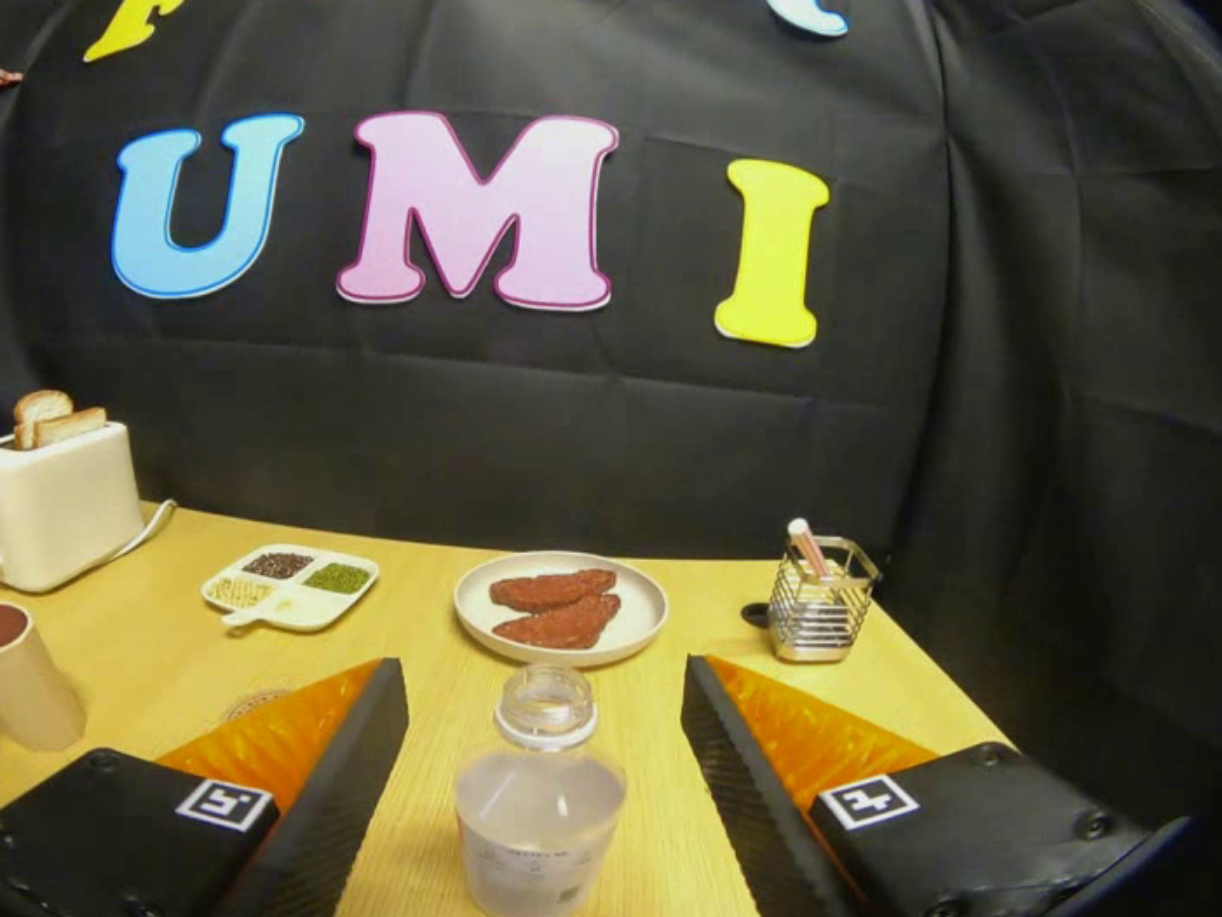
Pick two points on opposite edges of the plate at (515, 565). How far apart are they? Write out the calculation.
Real size ≈ 20.0 cm
Edge pixels: (453, 597), (665, 619)
Size in pixels = √((665 − 453)² + (619 − 597)²) = 213 px
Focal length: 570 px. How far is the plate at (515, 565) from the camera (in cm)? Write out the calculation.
Depth = focal length × real size / size in pixels = 570 × 20.0 / 213 = 53.5 cm
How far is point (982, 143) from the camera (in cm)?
63.8
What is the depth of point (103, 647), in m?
0.336
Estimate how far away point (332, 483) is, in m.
0.711
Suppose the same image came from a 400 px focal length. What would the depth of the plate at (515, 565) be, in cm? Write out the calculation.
Depth = focal length × real size / size in pixels = 400 × 20.0 / 213 = 37.6 cm
